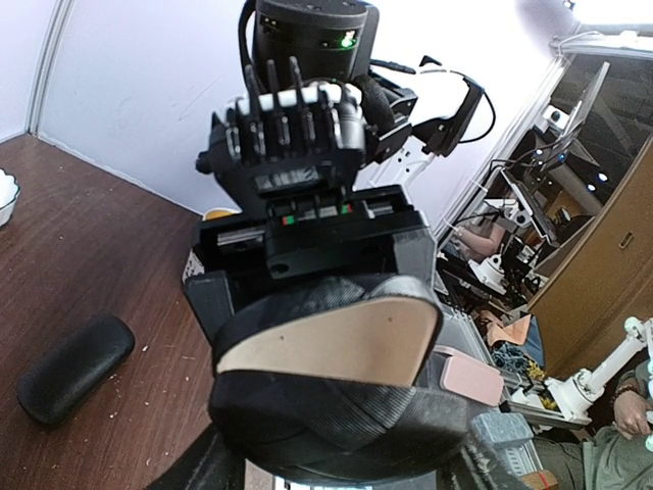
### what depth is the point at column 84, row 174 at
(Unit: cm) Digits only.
55.1

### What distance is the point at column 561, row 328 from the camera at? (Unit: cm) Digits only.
244.9

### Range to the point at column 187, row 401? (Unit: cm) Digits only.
34.5

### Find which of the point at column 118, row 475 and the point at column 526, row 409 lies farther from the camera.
point at column 526, row 409

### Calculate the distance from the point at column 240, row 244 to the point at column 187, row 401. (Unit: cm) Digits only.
29.0

